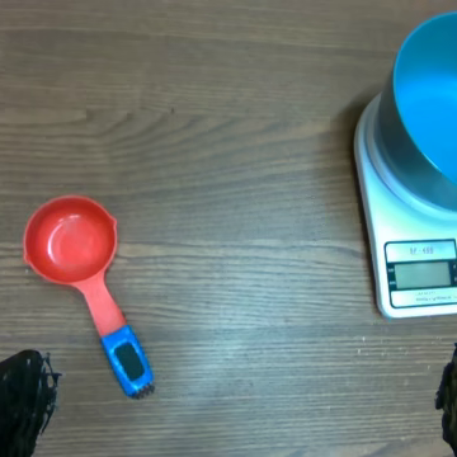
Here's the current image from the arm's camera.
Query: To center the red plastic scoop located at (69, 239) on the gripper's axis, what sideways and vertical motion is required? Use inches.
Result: 5.5 in to the left, 2.9 in down.
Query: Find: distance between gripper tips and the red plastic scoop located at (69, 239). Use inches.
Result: ~10.3 in.
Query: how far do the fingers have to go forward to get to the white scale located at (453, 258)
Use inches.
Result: ~9.3 in.
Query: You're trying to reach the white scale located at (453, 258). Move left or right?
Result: Right.
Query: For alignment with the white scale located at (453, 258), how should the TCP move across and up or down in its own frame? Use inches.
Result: 6.9 in to the right, 4.1 in down.
